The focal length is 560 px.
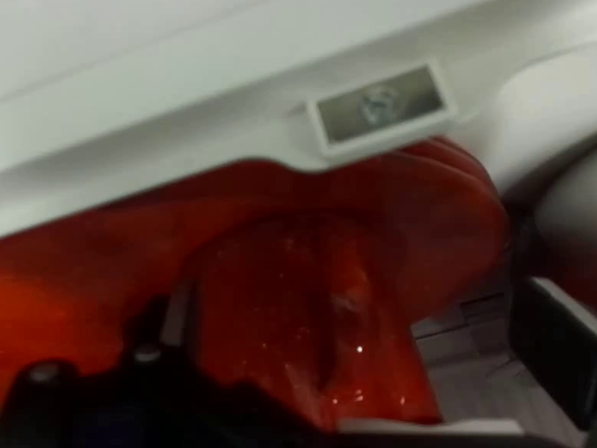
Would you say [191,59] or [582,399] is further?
[582,399]

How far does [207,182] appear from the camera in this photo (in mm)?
150

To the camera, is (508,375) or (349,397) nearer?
(349,397)

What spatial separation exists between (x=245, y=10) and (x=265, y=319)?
10.7cm

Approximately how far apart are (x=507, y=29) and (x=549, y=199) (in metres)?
0.167

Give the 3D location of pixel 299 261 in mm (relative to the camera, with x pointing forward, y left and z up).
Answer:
(182, 0, -12)

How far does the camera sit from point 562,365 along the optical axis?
0.141 metres

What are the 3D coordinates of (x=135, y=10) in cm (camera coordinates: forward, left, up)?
(9.8, 2.9, 3.8)

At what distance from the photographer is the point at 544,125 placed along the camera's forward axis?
213mm

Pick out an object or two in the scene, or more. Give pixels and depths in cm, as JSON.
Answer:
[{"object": "larger red dish", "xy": [15, 313], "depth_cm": 20.8}]

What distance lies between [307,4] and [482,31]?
0.027 meters

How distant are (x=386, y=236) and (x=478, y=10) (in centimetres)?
11.1

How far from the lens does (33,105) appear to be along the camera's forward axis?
95mm

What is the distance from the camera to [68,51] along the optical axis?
0.098 meters

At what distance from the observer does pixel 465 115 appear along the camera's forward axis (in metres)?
0.090

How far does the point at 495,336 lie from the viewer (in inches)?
13.21

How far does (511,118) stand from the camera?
0.205 m

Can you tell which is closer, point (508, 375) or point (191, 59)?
point (191, 59)
